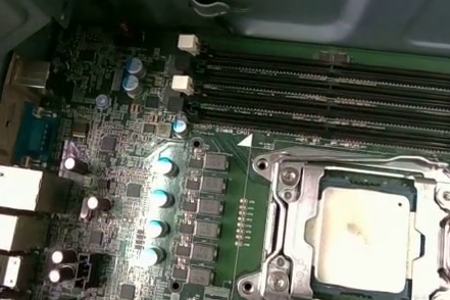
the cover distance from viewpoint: 17.8cm
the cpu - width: 4.3cm
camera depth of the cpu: 17.3cm
